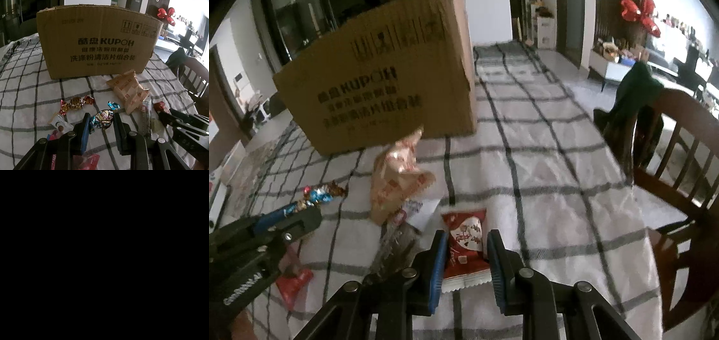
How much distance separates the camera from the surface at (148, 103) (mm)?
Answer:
174 millimeters
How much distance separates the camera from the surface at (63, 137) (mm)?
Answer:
66 millimeters
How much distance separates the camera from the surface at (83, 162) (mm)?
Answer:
97 millimeters
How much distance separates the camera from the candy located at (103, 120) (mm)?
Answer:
108 millimeters
